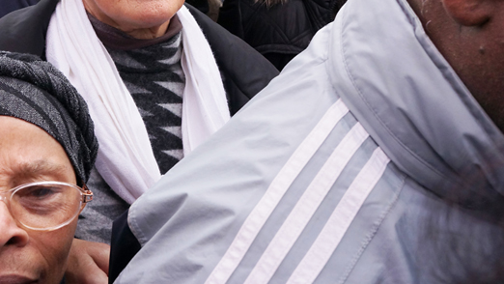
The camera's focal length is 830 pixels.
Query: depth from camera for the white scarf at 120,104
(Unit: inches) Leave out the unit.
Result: 31.0
